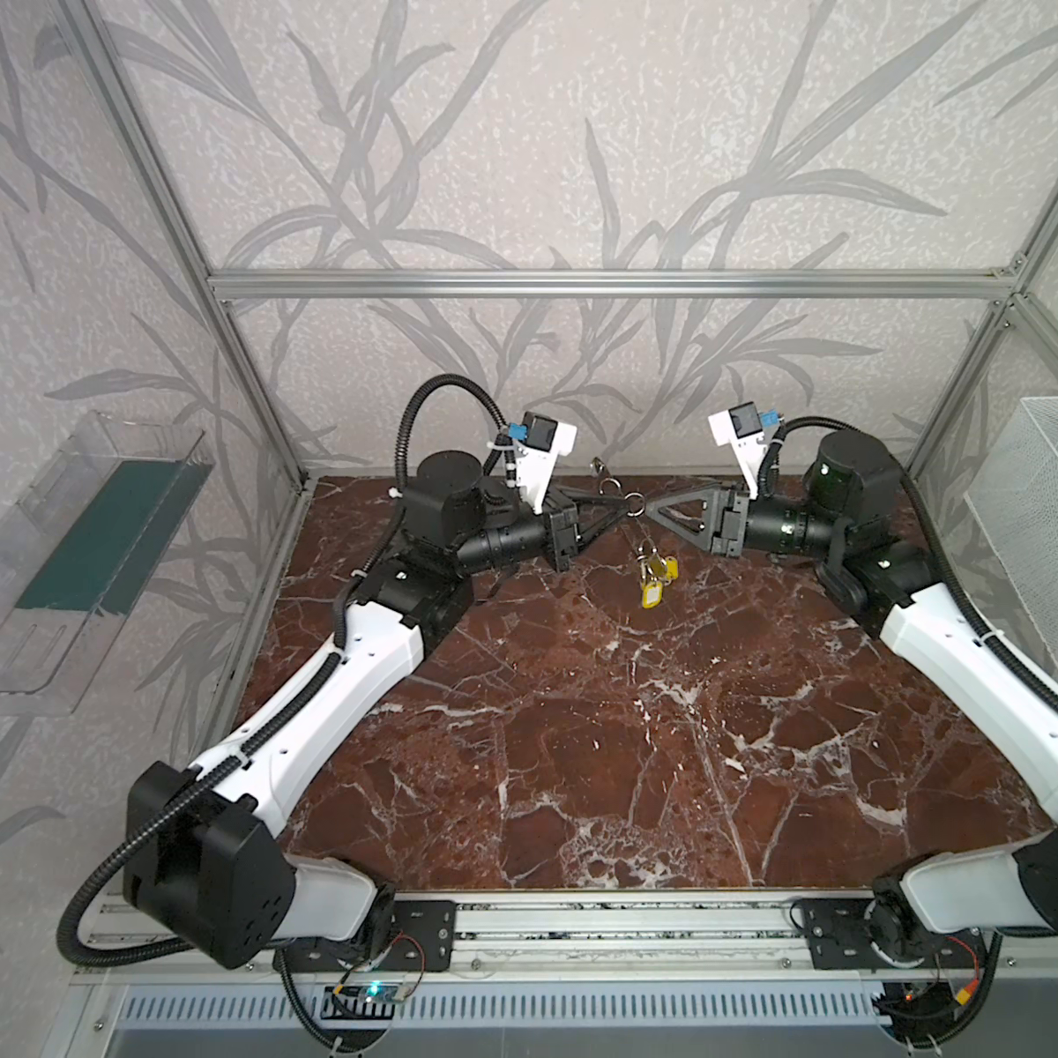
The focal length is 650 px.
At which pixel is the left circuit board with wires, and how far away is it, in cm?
(396, 970), 72.3 cm
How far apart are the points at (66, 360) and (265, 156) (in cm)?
36.3
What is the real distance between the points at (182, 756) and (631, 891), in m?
0.656
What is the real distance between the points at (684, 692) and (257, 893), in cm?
64.3
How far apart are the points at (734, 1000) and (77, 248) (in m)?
1.127
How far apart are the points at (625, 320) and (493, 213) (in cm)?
26.0
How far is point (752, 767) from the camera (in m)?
0.885
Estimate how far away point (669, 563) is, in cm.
110.7
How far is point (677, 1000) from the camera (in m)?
0.716
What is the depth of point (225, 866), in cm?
39.9
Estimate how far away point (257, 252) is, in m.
0.948
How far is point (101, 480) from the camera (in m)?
0.781
